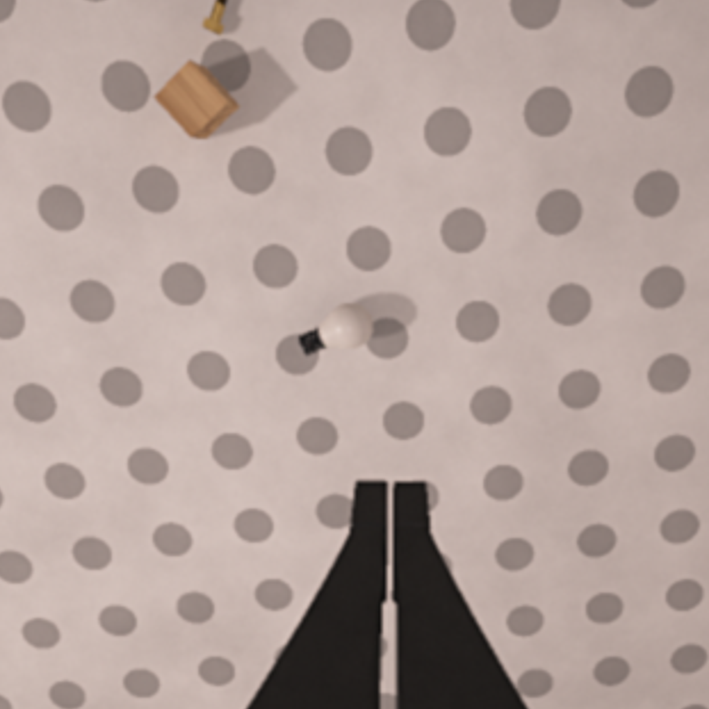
Operator: What distance is there between the bolt at (219, 7) and the bulb at (338, 331)?
Robot: About 7.0 inches
Operator: Quick sanity check: the block at (197, 101) more than 30 inches out from the camera? Yes or no?
Robot: No
Operator: Depth reading at the bulb at (338, 331)?
Robot: About 12.7 inches
Operator: pixel (365, 19) further from lens than pixel (372, 270)
Yes or no?
Robot: No
Operator: Depth to the bolt at (219, 7), please.
Robot: About 11.3 inches
Operator: What is the distance between the camera and pixel (571, 566)?
Robot: About 15.7 inches
Operator: Determine whether pixel (577, 587) is positioned at a distance of less than 40 inches from the camera. Yes or no?
Robot: Yes
Operator: Tell me the distance from the viewpoint to pixel (584, 564).
Robot: About 15.6 inches
